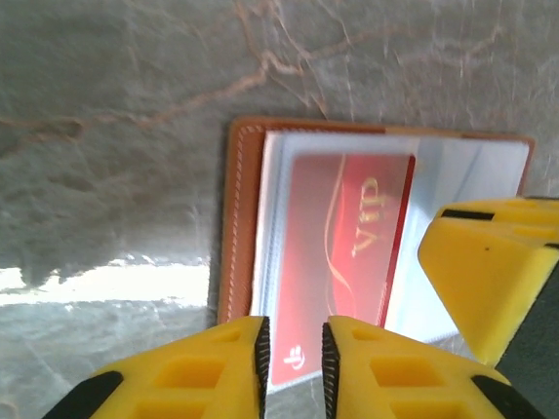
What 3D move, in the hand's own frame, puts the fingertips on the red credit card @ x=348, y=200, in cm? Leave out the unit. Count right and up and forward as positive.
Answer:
(+2, +1, +5)
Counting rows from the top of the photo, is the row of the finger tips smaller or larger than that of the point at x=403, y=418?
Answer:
smaller
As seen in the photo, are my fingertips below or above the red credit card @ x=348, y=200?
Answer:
below
